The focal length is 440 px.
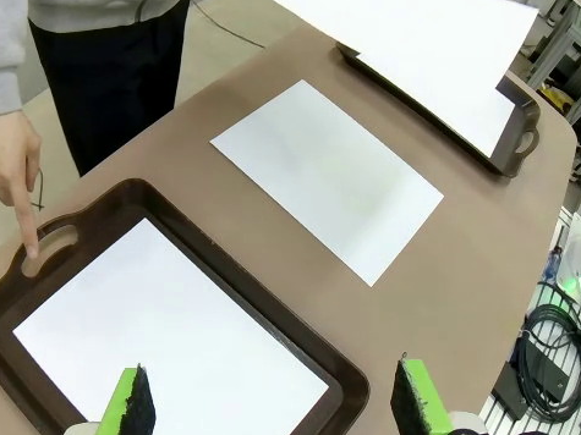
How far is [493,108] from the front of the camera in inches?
31.45

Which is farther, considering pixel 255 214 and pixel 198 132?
pixel 198 132

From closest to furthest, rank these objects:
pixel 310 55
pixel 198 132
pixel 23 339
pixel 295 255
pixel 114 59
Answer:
pixel 23 339, pixel 295 255, pixel 198 132, pixel 114 59, pixel 310 55

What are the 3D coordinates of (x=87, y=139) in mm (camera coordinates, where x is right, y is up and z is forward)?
(-399, 158, 802)

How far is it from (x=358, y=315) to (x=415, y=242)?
0.14 metres

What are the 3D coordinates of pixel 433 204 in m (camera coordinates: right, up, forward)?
(0.217, 0.021, 0.647)

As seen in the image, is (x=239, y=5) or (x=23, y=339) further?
(x=239, y=5)

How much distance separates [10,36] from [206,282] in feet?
1.14

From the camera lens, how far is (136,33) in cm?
64.8

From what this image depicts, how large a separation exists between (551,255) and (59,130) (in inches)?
67.54

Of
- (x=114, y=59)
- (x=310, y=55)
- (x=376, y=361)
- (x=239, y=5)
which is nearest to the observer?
(x=376, y=361)

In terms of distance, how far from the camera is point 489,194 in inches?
27.24

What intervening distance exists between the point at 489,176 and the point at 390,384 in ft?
1.35

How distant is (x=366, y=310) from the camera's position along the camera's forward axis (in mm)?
538

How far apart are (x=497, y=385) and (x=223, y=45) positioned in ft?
6.15

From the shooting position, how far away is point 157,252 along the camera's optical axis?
0.51 metres

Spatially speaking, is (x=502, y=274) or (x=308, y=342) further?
(x=502, y=274)

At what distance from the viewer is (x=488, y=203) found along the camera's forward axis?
682 millimetres

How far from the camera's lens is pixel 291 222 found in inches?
22.54

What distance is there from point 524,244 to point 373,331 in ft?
1.08

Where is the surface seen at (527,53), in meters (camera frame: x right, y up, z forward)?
(1.646, 1.140, 2.600)

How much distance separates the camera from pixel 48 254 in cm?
46.8

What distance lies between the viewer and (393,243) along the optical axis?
596mm
